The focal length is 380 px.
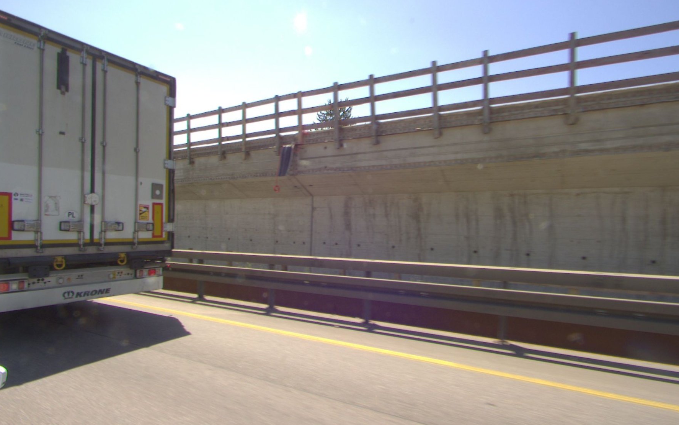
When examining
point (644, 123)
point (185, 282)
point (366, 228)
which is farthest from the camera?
point (366, 228)

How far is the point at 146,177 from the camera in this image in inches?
229

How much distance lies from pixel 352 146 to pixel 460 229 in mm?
3531

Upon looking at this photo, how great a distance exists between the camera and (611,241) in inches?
319

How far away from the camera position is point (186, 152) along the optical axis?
6.36m

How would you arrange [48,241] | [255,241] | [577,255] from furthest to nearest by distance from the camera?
[255,241], [577,255], [48,241]

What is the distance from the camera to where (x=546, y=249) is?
873cm

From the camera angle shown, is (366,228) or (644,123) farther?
(366,228)

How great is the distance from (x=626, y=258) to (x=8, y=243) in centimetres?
1053

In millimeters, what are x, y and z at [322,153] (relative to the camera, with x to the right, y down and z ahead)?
(-487, -1579, 10608)

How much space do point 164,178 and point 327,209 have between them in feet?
20.4

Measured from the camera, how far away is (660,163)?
7.11 meters

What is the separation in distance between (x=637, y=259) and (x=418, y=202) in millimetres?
4897

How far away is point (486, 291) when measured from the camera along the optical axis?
9.38 meters

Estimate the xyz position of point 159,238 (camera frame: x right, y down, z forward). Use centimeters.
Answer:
(-285, 40, 591)

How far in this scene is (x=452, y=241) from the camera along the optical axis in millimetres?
9806

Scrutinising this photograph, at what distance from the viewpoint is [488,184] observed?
29.8 ft

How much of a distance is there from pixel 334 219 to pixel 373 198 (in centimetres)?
145

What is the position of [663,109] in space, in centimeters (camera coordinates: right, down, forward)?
(588, -179, 688)

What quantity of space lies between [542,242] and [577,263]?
813 millimetres

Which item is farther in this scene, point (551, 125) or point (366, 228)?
point (366, 228)

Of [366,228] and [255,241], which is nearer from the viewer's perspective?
[366,228]

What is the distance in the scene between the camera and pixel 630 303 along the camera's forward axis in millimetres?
7921
